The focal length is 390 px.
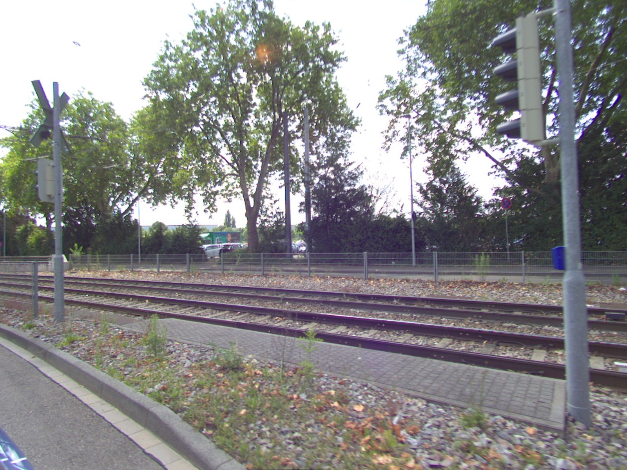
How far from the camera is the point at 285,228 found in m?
29.7

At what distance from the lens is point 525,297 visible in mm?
10929

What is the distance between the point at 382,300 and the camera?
1076 centimetres

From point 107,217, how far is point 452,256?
41880 millimetres

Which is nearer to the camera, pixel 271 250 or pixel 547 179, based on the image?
pixel 547 179

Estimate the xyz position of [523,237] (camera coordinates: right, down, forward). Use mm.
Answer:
(10831, 125, 20717)

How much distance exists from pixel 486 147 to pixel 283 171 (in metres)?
17.5

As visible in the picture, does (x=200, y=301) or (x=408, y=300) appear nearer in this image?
(x=408, y=300)

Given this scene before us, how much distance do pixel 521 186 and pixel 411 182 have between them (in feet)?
18.6

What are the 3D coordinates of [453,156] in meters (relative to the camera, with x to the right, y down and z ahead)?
(7.85, -4.30, 22.32)

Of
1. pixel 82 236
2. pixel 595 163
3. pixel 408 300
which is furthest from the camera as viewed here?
pixel 82 236

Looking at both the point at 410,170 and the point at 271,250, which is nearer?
the point at 410,170

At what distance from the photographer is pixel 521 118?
350cm

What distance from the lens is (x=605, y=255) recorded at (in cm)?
1863

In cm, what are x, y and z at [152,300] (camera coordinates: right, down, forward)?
(-533, 213, 1273)

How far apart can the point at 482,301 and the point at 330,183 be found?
625 inches

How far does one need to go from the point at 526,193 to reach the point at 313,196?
1196cm

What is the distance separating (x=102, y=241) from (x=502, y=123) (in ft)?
151

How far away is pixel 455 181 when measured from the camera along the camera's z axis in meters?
23.2

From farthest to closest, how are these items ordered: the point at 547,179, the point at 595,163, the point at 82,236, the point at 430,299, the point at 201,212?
the point at 82,236 → the point at 201,212 → the point at 547,179 → the point at 595,163 → the point at 430,299

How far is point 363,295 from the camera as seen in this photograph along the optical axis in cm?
1252

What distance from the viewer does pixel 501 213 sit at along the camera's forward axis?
75.0 feet

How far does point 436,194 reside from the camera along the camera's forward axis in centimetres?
2348
